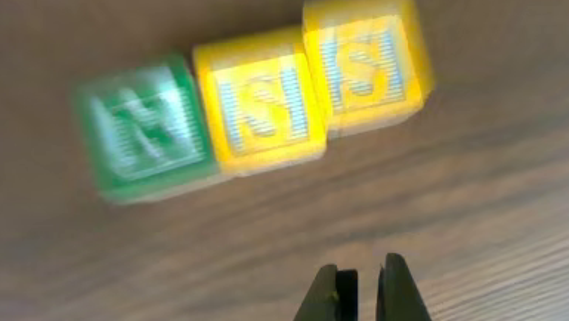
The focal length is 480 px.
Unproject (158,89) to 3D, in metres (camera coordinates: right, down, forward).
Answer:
(-0.035, -0.021, 0.142)

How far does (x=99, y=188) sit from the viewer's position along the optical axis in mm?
172

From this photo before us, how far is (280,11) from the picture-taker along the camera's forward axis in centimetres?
17.3

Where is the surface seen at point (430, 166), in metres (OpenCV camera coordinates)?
(0.052, 0.002, 0.166)

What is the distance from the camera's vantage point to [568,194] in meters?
0.162

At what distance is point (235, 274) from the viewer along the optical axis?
16.8 cm

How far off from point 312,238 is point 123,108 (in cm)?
7.3

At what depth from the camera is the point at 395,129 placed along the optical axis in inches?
6.59

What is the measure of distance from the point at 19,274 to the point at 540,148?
18.3 cm

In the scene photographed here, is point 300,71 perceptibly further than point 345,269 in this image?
No

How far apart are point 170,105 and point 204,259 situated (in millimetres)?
56

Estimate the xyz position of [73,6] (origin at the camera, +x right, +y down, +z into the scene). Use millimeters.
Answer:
(-74, -55, 177)

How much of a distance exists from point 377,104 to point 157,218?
0.277ft

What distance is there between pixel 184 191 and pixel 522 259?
0.120 meters

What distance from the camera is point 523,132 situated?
16.4 cm

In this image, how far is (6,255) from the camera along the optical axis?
173mm

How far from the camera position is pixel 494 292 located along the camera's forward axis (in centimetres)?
16.2

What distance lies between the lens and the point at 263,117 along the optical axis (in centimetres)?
14.0

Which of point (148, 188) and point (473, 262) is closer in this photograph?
point (148, 188)

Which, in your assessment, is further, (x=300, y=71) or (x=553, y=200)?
(x=553, y=200)

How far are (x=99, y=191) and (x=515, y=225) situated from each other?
0.472 ft
